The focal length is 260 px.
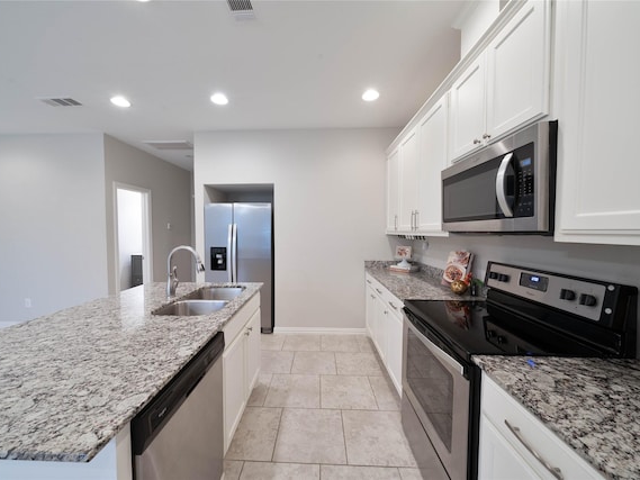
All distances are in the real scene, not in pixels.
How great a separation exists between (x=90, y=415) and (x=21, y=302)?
15.5 feet

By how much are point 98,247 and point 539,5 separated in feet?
15.9

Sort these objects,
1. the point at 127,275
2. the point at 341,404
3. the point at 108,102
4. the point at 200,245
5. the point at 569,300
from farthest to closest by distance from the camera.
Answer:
1. the point at 127,275
2. the point at 200,245
3. the point at 108,102
4. the point at 341,404
5. the point at 569,300

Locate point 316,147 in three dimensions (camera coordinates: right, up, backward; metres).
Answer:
(-0.06, 1.21, -3.38)

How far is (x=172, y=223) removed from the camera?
5.18 m

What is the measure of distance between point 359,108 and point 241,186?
6.01 feet

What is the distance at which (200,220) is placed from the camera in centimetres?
340

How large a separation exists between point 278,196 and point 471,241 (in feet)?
7.37

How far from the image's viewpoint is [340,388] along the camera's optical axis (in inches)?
88.9

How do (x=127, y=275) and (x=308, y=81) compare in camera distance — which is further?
(x=127, y=275)

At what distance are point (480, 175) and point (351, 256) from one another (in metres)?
2.15

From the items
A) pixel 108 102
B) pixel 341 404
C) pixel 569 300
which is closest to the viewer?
pixel 569 300

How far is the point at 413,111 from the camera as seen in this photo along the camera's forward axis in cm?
296

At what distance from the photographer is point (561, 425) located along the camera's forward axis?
68 centimetres

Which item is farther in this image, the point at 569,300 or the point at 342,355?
the point at 342,355

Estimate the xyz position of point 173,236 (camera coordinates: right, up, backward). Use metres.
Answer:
(-3.09, 0.07, -5.22)

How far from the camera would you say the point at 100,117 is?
2957mm

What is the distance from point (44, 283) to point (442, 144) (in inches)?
208

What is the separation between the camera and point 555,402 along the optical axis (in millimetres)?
761

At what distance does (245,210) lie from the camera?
10.9 feet

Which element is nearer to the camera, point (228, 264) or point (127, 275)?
point (228, 264)

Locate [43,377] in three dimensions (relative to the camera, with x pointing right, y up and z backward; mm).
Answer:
(-917, -453, -799)

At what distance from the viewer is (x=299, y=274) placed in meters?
3.43
